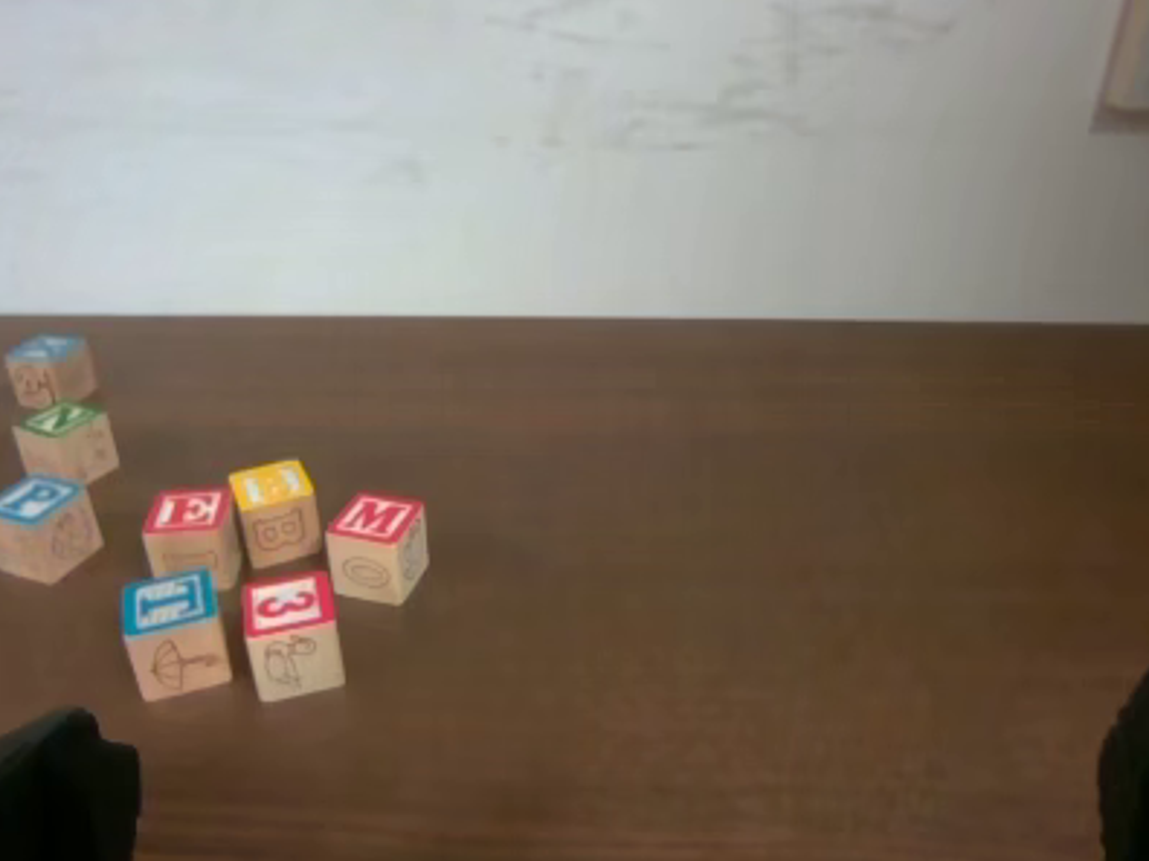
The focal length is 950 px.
An arm moving in from the image's left side grabs the first object it reaches horizontally. Which is it, the wooden block at (381, 531) or the wooden cube at (187, 531)? Format: JSON
=> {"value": "the wooden cube"}
If the aim is to nudge the wooden block at (381, 531) so it ends up further from the wooden cube at (187, 531), should the gripper contact the wooden block at (381, 531) on its right or left side from the camera's perspective? Format: JSON
=> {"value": "left"}
